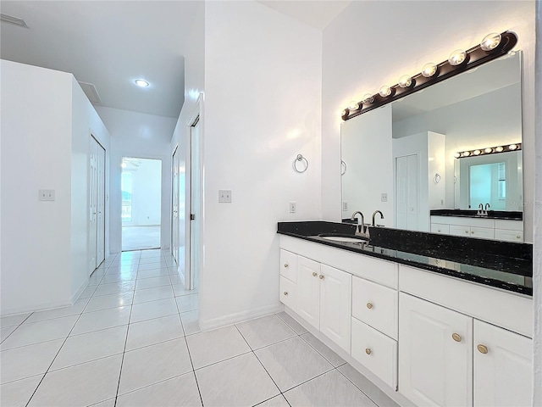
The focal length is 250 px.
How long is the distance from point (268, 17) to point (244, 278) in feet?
8.12

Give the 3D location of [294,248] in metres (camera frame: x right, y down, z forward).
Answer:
(0.21, 0.39, 2.17)

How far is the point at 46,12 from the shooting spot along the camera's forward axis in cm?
245

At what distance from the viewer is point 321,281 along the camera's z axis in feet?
6.00

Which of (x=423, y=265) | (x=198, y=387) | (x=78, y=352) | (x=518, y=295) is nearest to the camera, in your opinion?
(x=518, y=295)

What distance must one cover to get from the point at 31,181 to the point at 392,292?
3267mm

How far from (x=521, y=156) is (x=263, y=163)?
5.68ft

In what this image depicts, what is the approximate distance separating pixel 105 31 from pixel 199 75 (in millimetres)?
1389

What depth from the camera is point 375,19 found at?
79.9 inches

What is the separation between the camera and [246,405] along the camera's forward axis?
1.34 metres

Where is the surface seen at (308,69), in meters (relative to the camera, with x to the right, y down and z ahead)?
(0.40, -1.41, 2.58)

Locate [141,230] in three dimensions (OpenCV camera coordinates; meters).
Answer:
(-4.72, 0.98, 9.00)

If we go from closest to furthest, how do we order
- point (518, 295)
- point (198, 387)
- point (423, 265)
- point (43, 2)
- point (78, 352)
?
point (518, 295) < point (423, 265) < point (198, 387) < point (78, 352) < point (43, 2)

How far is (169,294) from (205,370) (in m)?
1.45

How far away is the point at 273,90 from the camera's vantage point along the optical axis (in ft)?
7.80

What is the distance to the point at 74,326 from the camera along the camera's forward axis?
213 cm

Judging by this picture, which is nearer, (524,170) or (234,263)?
(524,170)

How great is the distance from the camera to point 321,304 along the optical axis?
71.4 inches

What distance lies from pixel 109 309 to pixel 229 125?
7.08 ft

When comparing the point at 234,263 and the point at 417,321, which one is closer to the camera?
the point at 417,321

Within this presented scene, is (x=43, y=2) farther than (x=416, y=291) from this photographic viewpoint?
Yes

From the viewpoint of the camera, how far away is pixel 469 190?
5.14 feet

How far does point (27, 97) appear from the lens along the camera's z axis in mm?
2400
